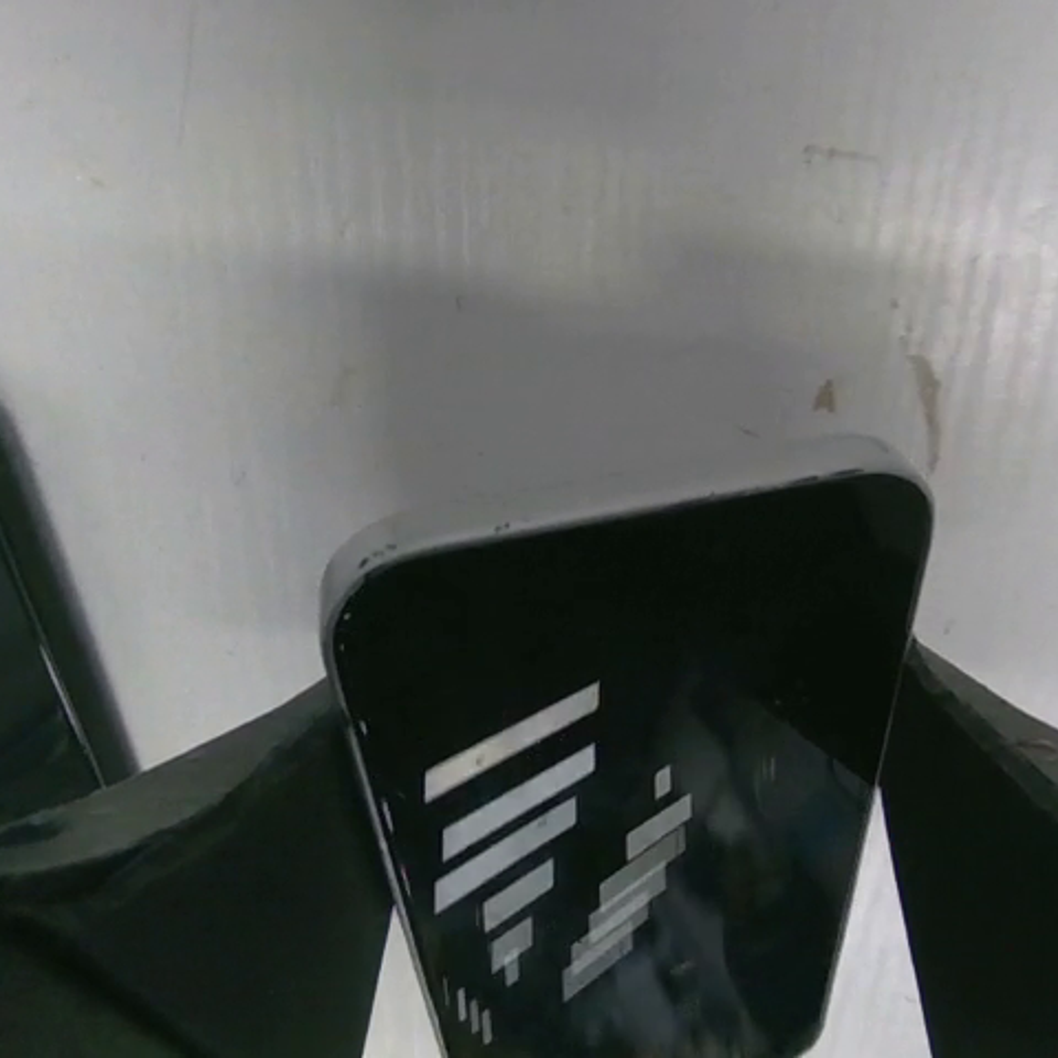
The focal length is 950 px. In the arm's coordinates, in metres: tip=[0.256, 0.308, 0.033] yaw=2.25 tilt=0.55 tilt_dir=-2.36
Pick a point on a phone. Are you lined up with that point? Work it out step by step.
Phone: at (618, 644)
Going straight down, the gripper lands at: (655, 651)
Gap right in the image ≈ -0.003 m
Gap up in the image ≈ 0.010 m
Image right, in the arm's axes = (cos(yaw), sin(yaw)) = (cos(2.25), sin(2.25)) = (-0.628, 0.778)
Image up, in the arm's axes = (-sin(yaw), cos(yaw)) = (-0.778, -0.628)
Move = gap right × image right + gap up × image up = -0.003 × (-0.628, 0.778) + 0.010 × (-0.778, -0.628) = (-0.006, -0.009) m
Target = tip + move = (0.256, 0.308) + (-0.006, -0.009) = (0.250, 0.299) m
Distance to move = √((-0.006)² + (-0.009)²) = 0.011 m
Lined up (within 0.02 m)? 0.011 < 0.02, so yes
